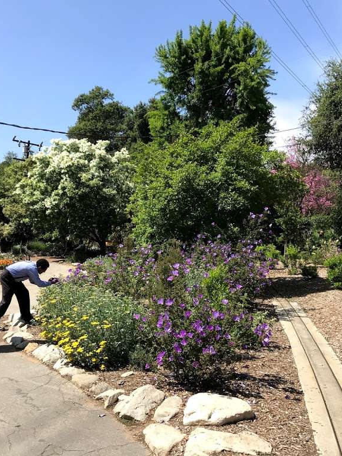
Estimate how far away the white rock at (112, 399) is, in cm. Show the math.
Edges: (103, 405), (125, 392)
Real size: about 26.5 cm
Size in pixels = sqrt((125 - 103)^2 + (405 - 392)^2) = 26 px
Focal length: about 410 px
Depth = focal length * real size / size in pixels = 410 * 26.5 / 26 = 417.9 cm
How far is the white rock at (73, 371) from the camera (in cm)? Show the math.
Edges: (58, 371), (84, 372)
Real size: about 30.6 cm
Size in pixels = sqrt((84 - 58)^2 + (372 - 371)^2) = 26 px
Depth = focal length * real size / size in pixels = 410 * 30.6 / 26 = 482.5 cm
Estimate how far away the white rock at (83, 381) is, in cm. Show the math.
Edges: (70, 380), (98, 379)
Real size: about 31.8 cm
Size in pixels = sqrt((98 - 70)^2 + (380 - 379)^2) = 28 px
Depth = focal length * real size / size in pixels = 410 * 31.8 / 28 = 465.6 cm
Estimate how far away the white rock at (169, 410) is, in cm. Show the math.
Edges: (179, 397), (157, 422)
Real size: about 31.2 cm
Size in pixels = sqrt((179 - 157)^2 + (422 - 397)^2) = 33 px
Depth = focal length * real size / size in pixels = 410 * 31.2 / 33 = 387.6 cm
